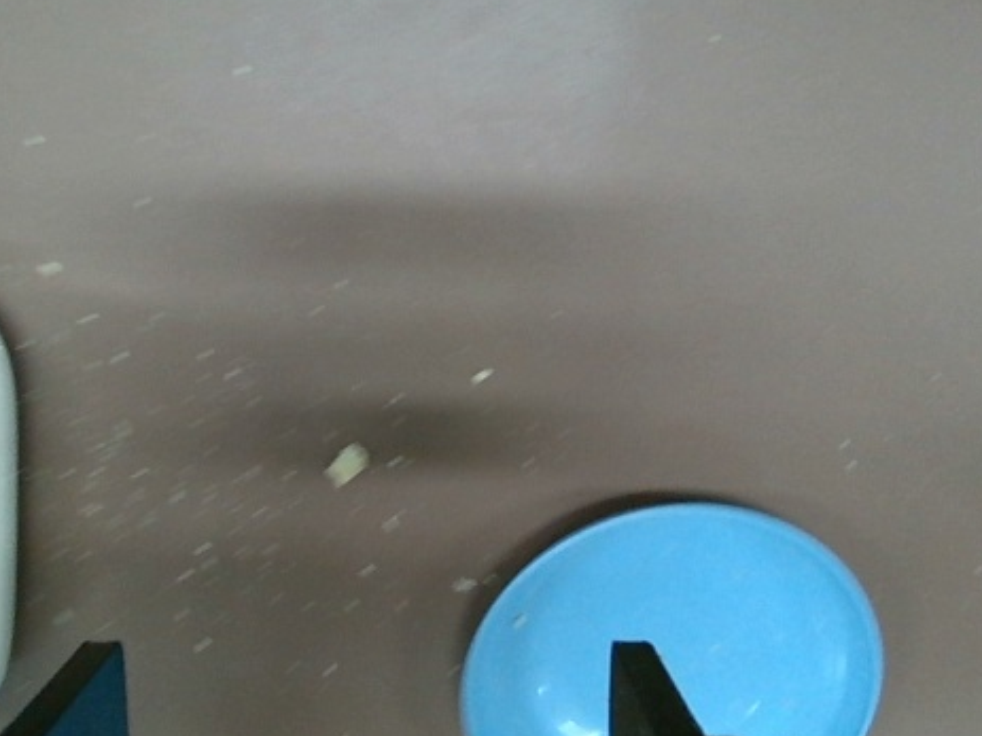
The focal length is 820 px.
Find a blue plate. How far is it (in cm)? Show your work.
Pixel: (762, 626)
Endpoints: (463, 718), (871, 613)
Apparent size = √((871 - 463)² + (718 - 613)²) = 421 px
True size ≈ 20.0 cm
Distance from the camera = focal length × true size / apparent size = 820 × 20.0 / 421 = 39.0 cm
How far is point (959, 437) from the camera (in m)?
0.38
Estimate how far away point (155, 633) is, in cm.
41.2
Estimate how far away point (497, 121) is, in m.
0.34
